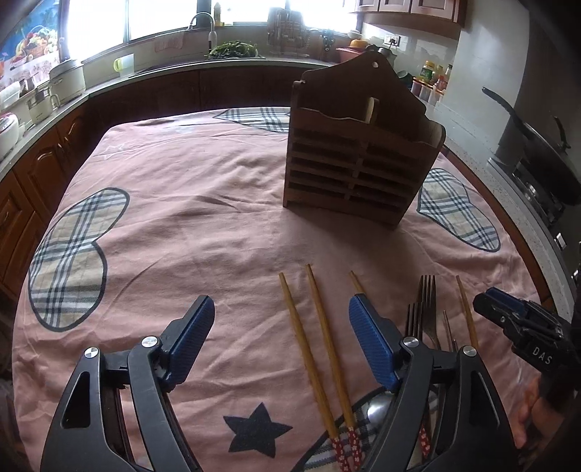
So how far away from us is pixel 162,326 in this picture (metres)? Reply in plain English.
Estimated at 0.149 metres.
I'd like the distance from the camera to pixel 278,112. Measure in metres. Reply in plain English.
I'd estimate 0.442 metres.
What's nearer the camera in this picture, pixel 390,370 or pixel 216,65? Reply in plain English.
Pretty sure it's pixel 390,370.
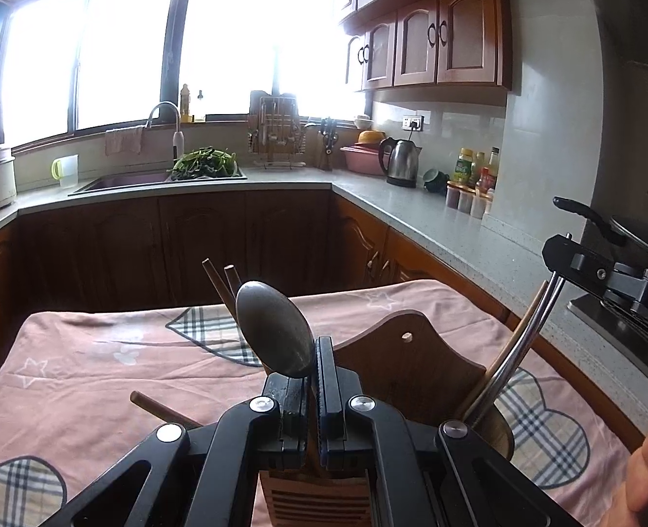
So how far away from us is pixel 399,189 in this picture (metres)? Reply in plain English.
Estimated at 1.249 metres.
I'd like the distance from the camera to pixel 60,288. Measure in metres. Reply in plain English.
I'd estimate 0.954 metres.
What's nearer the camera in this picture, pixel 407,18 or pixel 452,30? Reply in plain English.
Pretty sure it's pixel 452,30.
